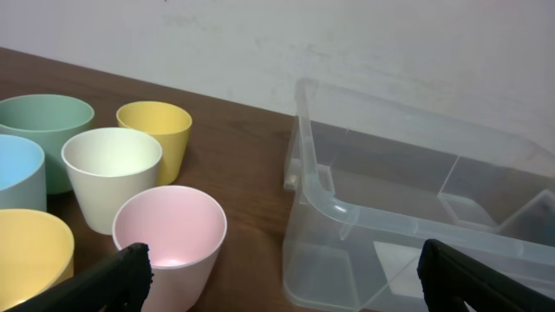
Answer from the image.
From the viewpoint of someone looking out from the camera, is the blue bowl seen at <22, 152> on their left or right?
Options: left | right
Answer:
left
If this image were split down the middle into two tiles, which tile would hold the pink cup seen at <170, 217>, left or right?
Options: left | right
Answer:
left
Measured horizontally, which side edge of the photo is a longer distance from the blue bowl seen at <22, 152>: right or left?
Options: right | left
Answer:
right
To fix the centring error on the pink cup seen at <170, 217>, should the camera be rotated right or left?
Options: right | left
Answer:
left
